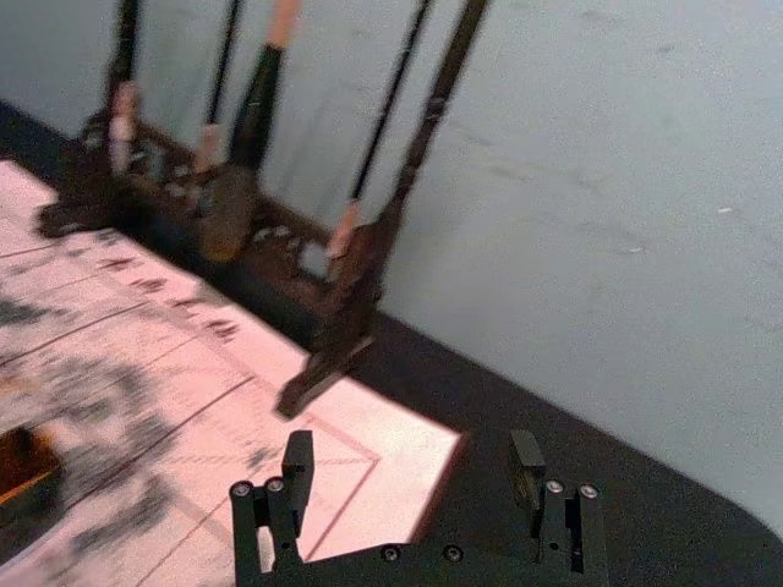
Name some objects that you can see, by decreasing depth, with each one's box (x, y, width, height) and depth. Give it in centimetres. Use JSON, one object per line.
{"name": "dark wooden brush stand", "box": [39, 0, 447, 418], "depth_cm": 38.3}
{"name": "white paper sheet", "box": [0, 161, 459, 426], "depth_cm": 28.5}
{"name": "black container", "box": [0, 428, 64, 137], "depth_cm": 19.9}

